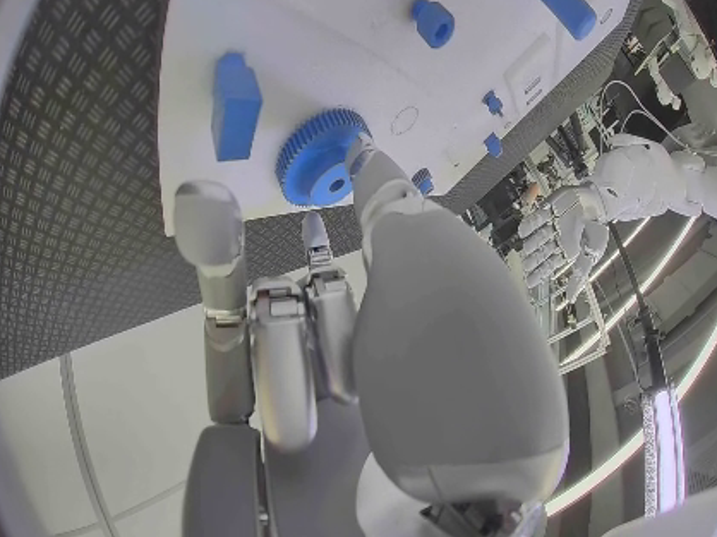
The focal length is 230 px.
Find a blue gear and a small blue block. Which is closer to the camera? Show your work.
Blue gear: pixel (311, 167), depth ≈ 11.6 cm
Small blue block: pixel (235, 93), depth ≈ 5.4 cm
Comparison: 5.4 < 11.6
Closer to the camera: small blue block
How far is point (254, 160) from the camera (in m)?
0.11
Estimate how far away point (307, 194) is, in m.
0.13
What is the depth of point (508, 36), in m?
0.13
